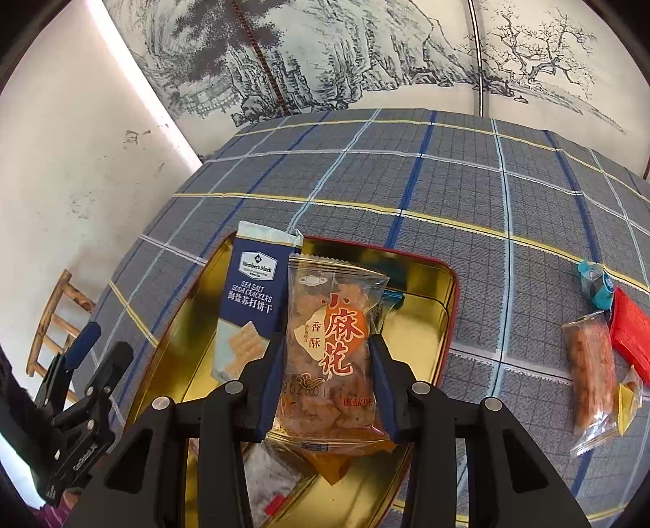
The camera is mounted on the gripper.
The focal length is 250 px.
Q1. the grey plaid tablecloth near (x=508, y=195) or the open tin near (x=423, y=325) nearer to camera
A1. open tin

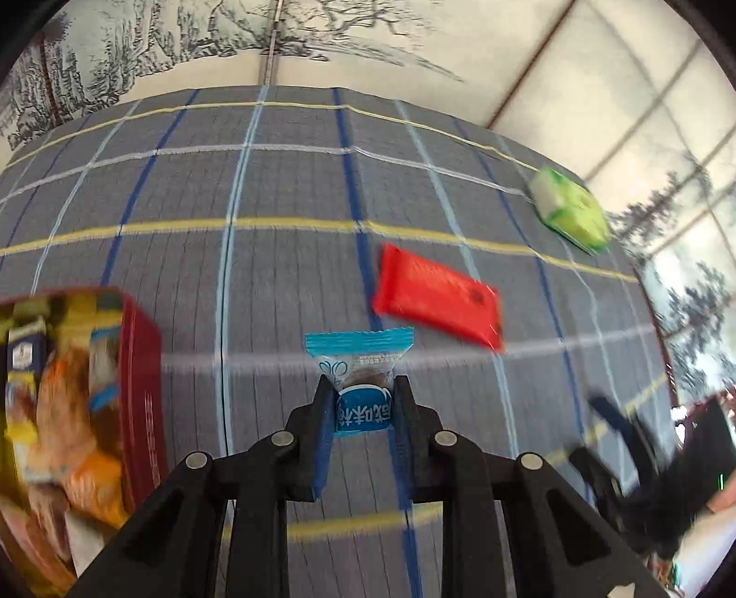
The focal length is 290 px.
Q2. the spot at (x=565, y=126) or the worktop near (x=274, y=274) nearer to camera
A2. worktop near (x=274, y=274)

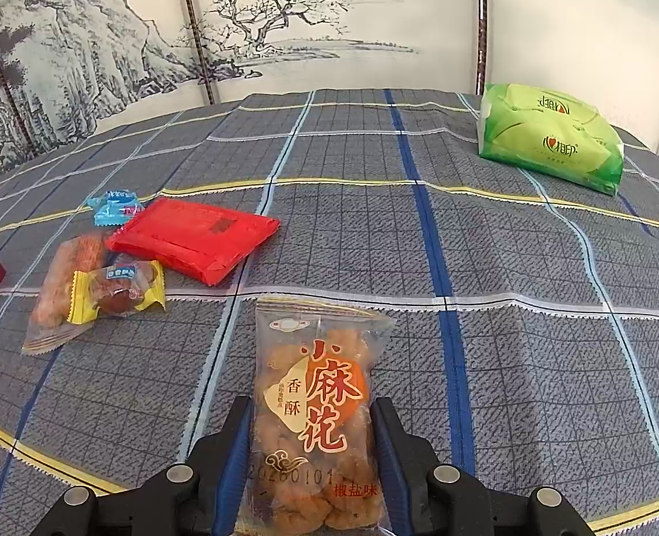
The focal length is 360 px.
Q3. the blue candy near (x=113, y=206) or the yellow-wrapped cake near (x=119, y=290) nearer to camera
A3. yellow-wrapped cake

